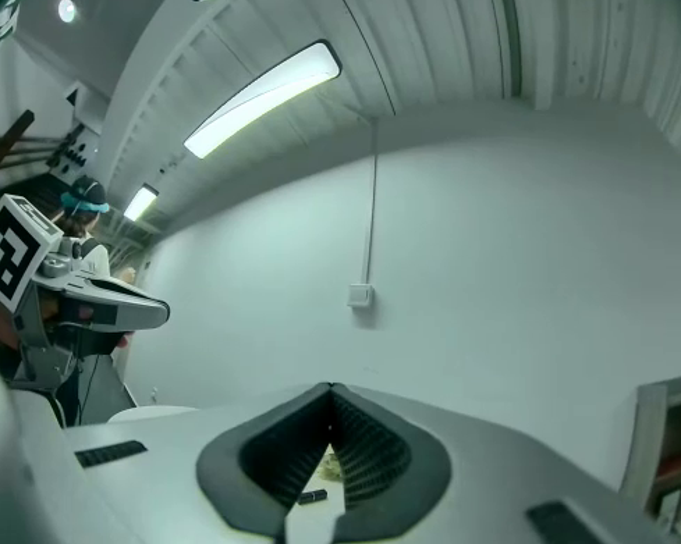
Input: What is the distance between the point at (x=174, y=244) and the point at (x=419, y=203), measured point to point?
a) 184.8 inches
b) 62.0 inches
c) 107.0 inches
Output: c
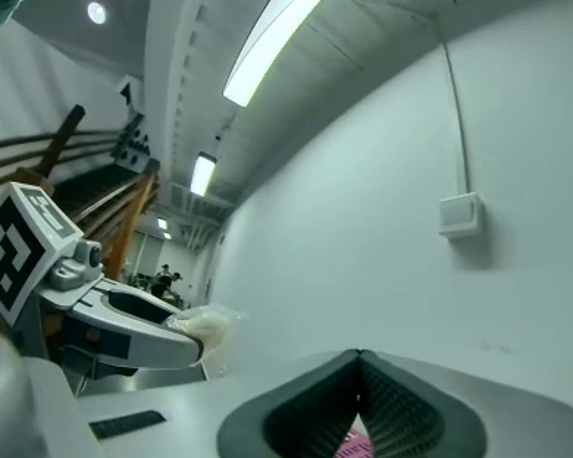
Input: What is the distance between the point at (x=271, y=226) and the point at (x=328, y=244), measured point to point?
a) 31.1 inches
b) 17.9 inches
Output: a
